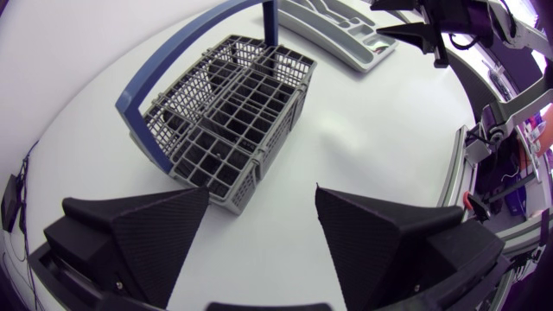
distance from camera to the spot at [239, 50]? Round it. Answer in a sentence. The range from the camera to the spot at [239, 50] is 26 cm.
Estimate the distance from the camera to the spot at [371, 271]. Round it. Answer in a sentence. The spot at [371, 271] has a depth from the camera of 5 cm.
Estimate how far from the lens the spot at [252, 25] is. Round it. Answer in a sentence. Measured from the camera, the spot at [252, 25] is 50 cm away.
